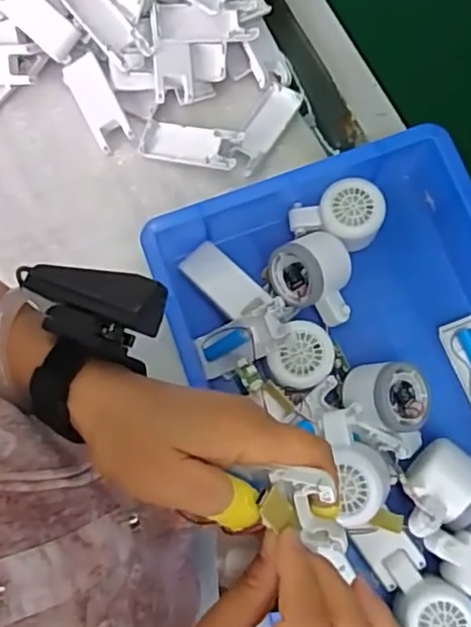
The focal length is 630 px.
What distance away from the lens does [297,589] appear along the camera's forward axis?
277 mm

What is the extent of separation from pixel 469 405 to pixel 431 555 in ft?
0.442

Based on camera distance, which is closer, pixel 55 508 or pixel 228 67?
pixel 55 508

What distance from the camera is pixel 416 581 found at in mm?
514

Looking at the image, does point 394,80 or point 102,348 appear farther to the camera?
point 394,80

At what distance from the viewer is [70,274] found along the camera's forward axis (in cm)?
32.8

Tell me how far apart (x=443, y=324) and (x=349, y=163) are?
0.571 ft

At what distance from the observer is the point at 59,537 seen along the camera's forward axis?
1.004 feet

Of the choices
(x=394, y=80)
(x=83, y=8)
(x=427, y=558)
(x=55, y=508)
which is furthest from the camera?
(x=394, y=80)

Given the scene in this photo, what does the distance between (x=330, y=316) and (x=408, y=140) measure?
6.62 inches

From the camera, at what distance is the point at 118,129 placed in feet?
2.075

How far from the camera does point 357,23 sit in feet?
2.497

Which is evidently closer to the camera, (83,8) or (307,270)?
(307,270)

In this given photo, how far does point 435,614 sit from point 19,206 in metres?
0.527

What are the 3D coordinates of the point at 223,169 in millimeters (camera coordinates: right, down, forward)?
(-12, -142, 613)

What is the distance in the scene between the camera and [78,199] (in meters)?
0.631

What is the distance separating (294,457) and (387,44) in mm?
635

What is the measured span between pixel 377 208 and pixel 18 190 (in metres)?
0.359

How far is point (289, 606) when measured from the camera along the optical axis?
0.893 feet

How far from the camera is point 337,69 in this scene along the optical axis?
2.126ft

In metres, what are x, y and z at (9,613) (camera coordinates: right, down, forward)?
(-0.097, 0.129, 0.270)

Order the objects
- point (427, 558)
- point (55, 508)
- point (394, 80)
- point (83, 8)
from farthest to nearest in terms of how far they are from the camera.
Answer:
point (394, 80) → point (83, 8) → point (427, 558) → point (55, 508)

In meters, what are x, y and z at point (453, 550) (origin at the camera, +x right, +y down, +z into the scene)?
(0.170, 0.184, 0.500)
